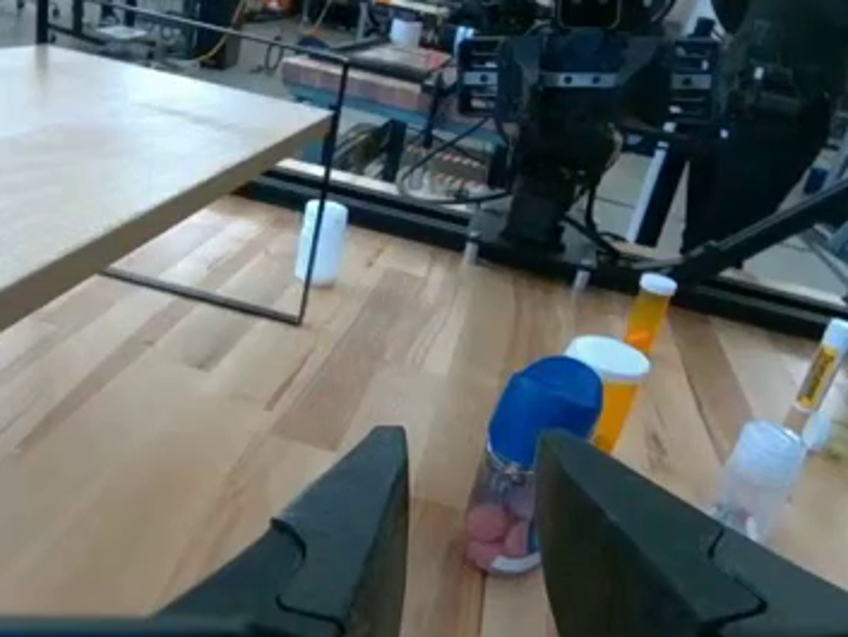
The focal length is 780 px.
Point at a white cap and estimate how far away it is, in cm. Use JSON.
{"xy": [625, 356], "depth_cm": 43.5}
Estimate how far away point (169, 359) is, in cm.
46.5
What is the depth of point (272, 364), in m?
0.485
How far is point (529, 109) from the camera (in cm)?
63.5
